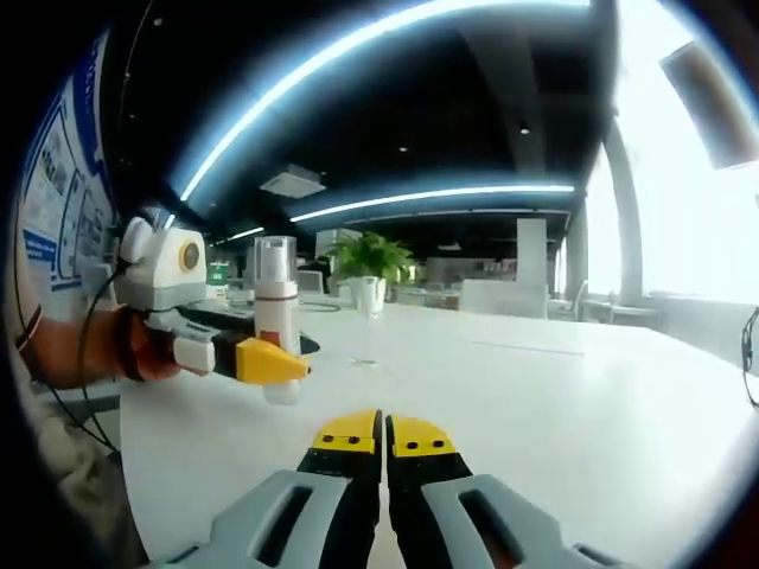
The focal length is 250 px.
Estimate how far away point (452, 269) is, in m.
4.820
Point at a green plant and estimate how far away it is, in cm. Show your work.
Pixel: (368, 255)
Opposite edges: (368, 275), (371, 232)
Size in pixels = √((371 − 368)² + (275 − 232)²) = 43 px
Physical size ≈ 16.4 cm
Depth = focal length × physical size / size in pixels = 250 × 16.4 / 43 = 95.3 cm
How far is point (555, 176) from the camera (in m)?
2.723
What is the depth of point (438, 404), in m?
0.226
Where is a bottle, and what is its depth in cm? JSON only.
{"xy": [275, 305], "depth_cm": 15.7}
